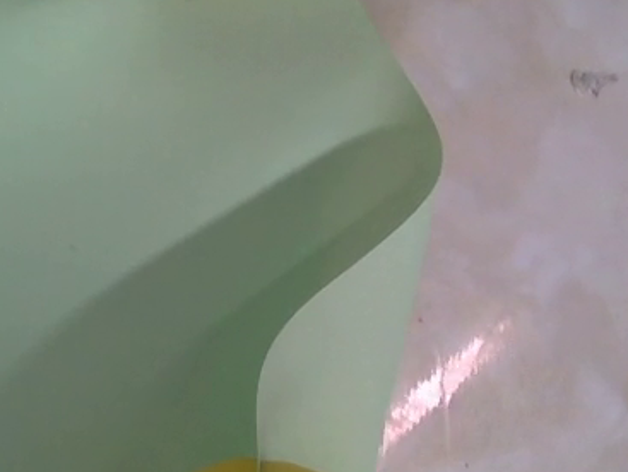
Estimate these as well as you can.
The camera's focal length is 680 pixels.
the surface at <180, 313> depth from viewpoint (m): 0.114
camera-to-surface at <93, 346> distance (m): 0.108
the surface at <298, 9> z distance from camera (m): 0.125
